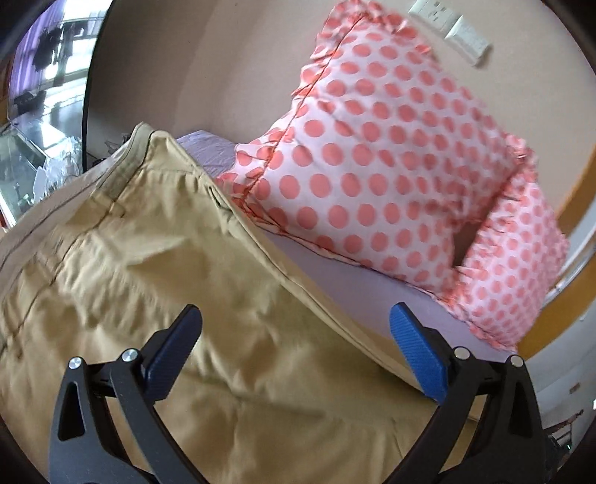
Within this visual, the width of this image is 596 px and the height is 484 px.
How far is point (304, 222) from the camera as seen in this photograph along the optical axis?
0.970ft

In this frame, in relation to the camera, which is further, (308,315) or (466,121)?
(466,121)

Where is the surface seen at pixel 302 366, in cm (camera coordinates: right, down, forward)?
(0.4, 10.0, 16.7)

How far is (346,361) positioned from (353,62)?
396 millimetres

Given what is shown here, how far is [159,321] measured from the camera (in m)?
0.14

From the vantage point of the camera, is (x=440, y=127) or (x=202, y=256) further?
(x=440, y=127)

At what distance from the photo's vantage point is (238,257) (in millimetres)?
223

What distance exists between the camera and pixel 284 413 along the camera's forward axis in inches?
5.57

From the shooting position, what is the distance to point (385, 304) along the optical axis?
30.7 cm

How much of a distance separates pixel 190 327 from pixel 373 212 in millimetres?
267

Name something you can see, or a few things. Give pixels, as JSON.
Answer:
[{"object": "dark-framed mirror", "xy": [48, 75]}]

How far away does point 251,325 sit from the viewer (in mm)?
179

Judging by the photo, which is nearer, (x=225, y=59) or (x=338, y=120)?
(x=338, y=120)

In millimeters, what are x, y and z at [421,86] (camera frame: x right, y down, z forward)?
(198, -250, 260)

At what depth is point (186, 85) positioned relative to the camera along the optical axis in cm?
39.3

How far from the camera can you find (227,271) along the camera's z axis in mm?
206

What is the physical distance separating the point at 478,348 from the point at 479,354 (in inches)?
0.71

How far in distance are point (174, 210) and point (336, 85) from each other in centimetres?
28.0
